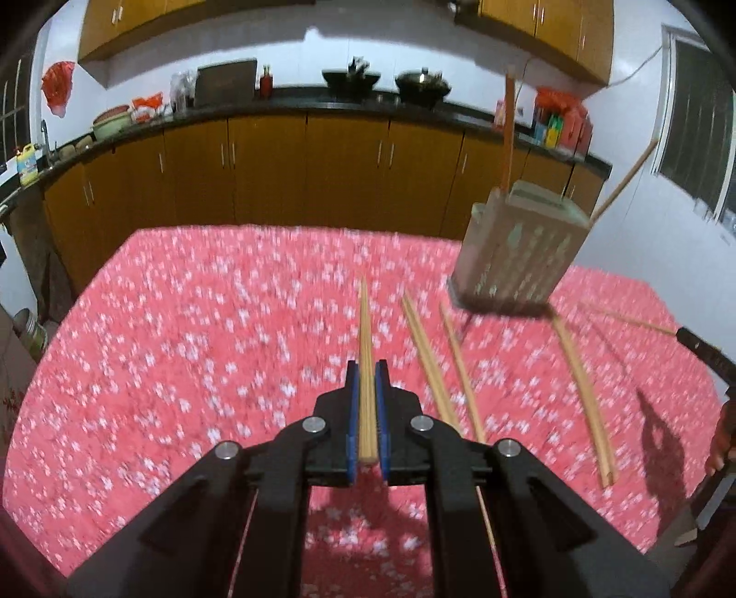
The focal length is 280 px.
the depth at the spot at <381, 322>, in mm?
281

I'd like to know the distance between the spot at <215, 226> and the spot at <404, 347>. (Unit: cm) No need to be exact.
146

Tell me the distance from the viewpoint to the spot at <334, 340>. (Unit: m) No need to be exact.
0.26

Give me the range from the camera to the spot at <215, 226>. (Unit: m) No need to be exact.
1.35

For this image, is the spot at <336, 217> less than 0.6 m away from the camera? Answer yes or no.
no

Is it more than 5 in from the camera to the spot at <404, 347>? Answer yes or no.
yes

